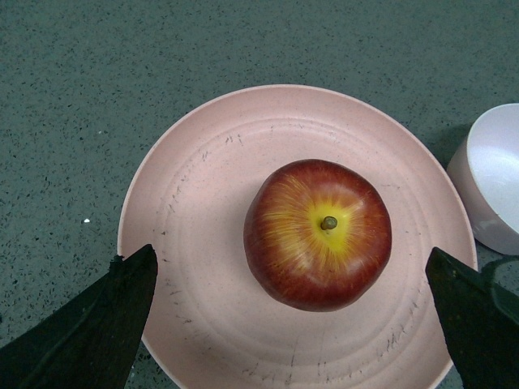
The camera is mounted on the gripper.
<question>Is the apple located at x=318, y=226 right of the gripper or left of it?</question>
<answer>right</answer>
<question>Is the bowl located at x=483, y=166 right of the gripper or left of it?</question>
<answer>right</answer>
<question>Is the plate located at x=216, y=332 right of the gripper or left of it?</question>
<answer>left</answer>
<question>Does the TCP fall short of the plate located at x=216, y=332 after 3 centimetres along its heading?</question>
<answer>yes</answer>
<question>According to the camera on the gripper, do we move up or down to point at the plate located at x=216, y=332?</question>
<answer>down</answer>
